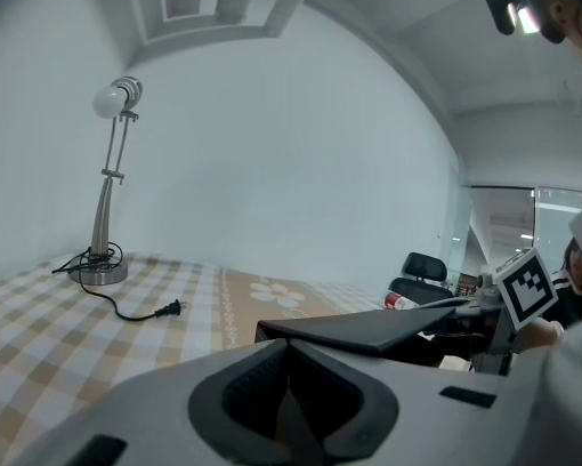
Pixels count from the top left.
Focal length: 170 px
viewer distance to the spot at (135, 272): 0.367 m
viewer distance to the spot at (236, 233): 0.609 m
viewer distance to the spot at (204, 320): 0.268 m
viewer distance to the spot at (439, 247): 1.411 m
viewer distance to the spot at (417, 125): 1.105 m
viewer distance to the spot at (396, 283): 1.047 m
